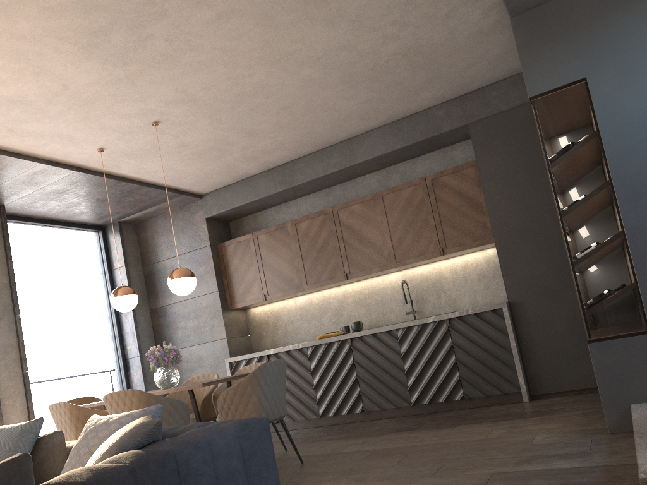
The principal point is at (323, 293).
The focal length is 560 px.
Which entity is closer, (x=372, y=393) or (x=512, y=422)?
(x=512, y=422)

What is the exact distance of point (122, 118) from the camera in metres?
4.67

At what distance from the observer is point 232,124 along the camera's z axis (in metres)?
5.21

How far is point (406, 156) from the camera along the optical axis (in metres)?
6.18

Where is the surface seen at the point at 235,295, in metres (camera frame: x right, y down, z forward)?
(-1.10, 0.02, 7.04)

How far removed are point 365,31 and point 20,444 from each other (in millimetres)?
3514

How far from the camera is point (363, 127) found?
5918mm

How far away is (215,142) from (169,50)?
172cm

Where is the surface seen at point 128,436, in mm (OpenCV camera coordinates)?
(-810, 592, 2319)

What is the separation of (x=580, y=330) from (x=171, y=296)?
4.91m

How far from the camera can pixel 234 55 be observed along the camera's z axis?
4060 millimetres

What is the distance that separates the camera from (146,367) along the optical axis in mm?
7278

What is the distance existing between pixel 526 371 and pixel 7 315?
5236 mm

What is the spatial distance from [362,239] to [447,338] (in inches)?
58.2

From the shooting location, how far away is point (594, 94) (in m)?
3.46

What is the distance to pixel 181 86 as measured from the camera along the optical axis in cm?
435

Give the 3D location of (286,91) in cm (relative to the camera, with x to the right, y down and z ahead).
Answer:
(-32, -173, 477)

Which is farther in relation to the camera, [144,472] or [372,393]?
[372,393]

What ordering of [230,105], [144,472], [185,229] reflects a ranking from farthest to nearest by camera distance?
[185,229] > [230,105] > [144,472]

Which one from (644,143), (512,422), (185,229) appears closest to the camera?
(644,143)

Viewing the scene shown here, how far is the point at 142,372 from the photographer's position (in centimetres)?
715

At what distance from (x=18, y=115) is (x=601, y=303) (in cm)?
440

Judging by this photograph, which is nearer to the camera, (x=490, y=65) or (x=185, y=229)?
(x=490, y=65)
